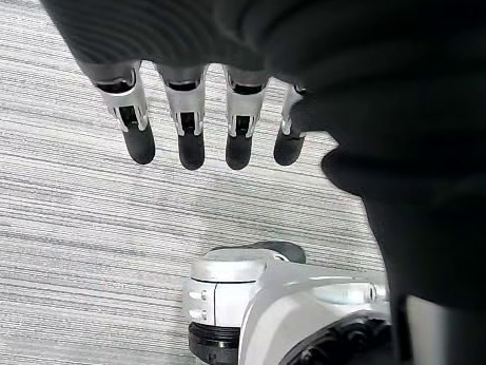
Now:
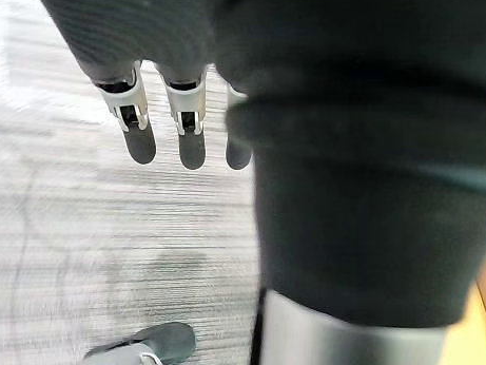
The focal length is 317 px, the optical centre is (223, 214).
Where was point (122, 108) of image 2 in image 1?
on the gripper
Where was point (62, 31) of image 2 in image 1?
on the gripper
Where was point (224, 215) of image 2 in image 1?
hidden
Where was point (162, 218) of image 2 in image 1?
hidden
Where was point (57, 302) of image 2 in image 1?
[195, 208]
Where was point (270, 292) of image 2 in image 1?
on the gripper
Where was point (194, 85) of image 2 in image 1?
on the gripper
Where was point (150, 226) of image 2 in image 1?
hidden
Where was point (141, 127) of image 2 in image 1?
on the gripper
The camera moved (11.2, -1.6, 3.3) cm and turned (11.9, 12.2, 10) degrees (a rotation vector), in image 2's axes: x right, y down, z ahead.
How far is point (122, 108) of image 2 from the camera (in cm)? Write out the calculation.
In image 1: it moves with the camera, so can't triangulate
Depth ≈ 13.5 cm
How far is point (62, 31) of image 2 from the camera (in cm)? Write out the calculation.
In image 1: it moves with the camera, so can't triangulate
Depth ≈ 8.1 cm
